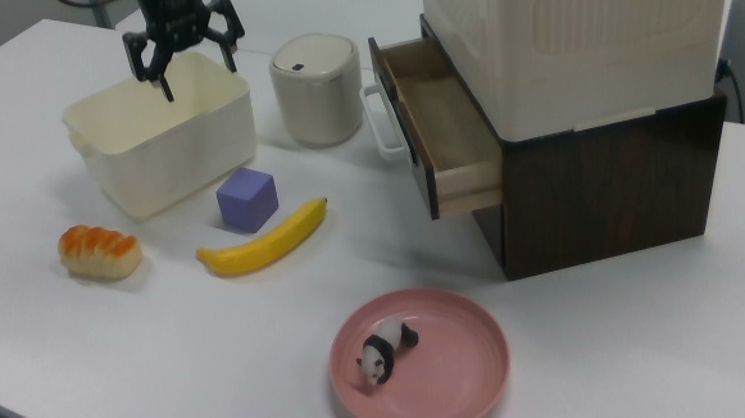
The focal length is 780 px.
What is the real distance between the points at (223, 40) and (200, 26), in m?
0.043
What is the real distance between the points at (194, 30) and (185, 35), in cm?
1.5
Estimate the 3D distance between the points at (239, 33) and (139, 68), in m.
0.137
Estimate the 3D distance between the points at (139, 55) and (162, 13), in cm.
6.6
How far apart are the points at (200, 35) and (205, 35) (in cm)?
0.8
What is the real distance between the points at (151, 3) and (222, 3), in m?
0.097
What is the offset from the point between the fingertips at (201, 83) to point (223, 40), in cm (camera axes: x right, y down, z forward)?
3.3, -5.6, -2.3
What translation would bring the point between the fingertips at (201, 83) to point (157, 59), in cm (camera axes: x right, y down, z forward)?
-5.0, -3.0, -3.8
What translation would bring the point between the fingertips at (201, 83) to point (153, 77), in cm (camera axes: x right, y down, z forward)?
-5.3, -0.7, -4.7
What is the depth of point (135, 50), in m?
0.957
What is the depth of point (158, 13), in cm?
93.7
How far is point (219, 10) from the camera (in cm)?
100.0
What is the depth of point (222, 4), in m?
0.992
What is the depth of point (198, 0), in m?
0.957
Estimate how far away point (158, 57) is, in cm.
98.5
